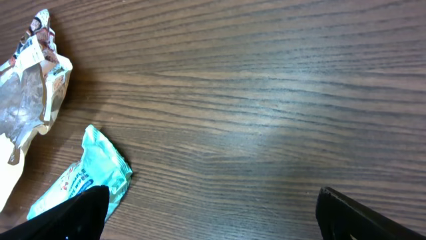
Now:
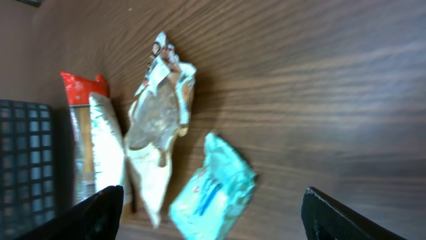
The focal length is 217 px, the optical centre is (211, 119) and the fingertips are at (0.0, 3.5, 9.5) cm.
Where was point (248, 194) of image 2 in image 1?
[122, 191]
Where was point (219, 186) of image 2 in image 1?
[90, 182]
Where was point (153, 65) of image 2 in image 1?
[26, 43]
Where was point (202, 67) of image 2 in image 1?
[93, 55]
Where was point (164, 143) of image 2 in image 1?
[21, 138]
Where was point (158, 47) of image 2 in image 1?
[38, 24]
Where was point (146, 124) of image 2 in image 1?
[2, 110]
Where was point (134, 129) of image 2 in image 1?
out of view
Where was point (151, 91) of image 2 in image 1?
[17, 74]
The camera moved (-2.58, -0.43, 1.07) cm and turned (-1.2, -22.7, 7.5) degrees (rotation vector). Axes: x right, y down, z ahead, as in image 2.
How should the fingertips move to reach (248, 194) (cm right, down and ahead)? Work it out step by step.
In image 1: (122, 191)
Lens distortion: small
With the camera's turn undone = (122, 191) rotated by (1.2, 22.7, -7.5) degrees = (221, 186)
Disparity in x = 221 - 248 = -27 px
Pixels from centre = 221 - 211 = 10 px
Depth = (focal length * move right - pixels from centre * move ahead) / disparity = (217 * (-2.58) - 10 * 1.07) / (-27) = (-559.86 - 10.7) / (-27) = -570.56 / (-27) = 21.1 cm
Right of the camera = (x - centre x) * depth / focal length = (248 - 211) * 21.1 / 217 = 3.6 cm
Down from the camera = (y - centre y) * depth / focal length = (194 - 119) * 21.1 / 217 = 7.3 cm
From the fingertips = (right, down, depth) - fingertips = (3.6, 7.3, 21.1) - (0.0, 3.5, 9.5) = (3.6, 3.8, 11.6) cm
Is that point where the fingertips would close? no
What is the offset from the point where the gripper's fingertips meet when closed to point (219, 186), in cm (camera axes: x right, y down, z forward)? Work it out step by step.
In image 1: (90, 182)
Lens distortion: small
With the camera's turn undone = (90, 182) rotated by (1.2, 22.7, -7.5) degrees = (194, 178)
Disparity in x = 194 - 219 = -25 px
Pixels from centre = 194 - 211 = -17 px
Depth = (focal length * move right - pixels from centre * move ahead) / disparity = (217 * (-2.58) - (-17) * 1.07) / (-25) = (-559.86 - (-18.19)) / (-25) = -541.67 / (-25) = 21.7 cm
Right of the camera = (x - centre x) * depth / focal length = (219 - 211) * 21.7 / 217 = 0.8 cm
Down from the camera = (y - centre y) * depth / focal length = (186 - 119) * 21.7 / 217 = 6.7 cm
From the fingertips = (right, down, depth) - fingertips = (0.8, 6.7, 21.7) - (0.0, 3.5, 9.5) = (0.8, 3.2, 12.2) cm
Is that point where the fingertips would close? no
